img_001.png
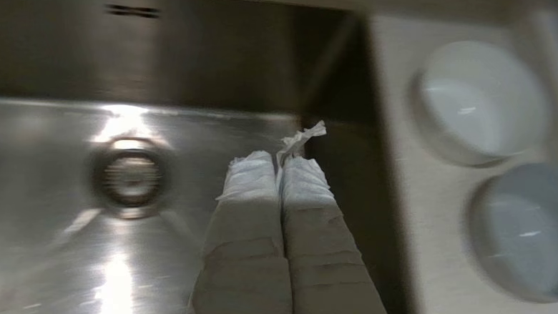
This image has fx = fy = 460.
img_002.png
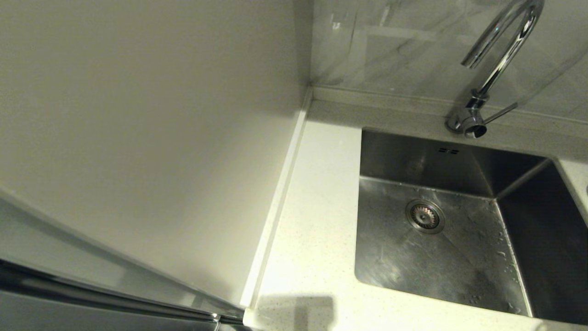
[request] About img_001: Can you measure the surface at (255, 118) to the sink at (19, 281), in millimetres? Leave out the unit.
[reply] 388
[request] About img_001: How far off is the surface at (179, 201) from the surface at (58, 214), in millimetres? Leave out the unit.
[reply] 157
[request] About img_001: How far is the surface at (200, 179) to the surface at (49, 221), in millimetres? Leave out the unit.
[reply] 205
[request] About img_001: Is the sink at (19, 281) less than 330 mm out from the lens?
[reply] No
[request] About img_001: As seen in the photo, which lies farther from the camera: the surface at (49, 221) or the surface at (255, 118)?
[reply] surface at (255, 118)
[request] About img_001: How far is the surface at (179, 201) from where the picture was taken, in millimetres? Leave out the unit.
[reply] 611
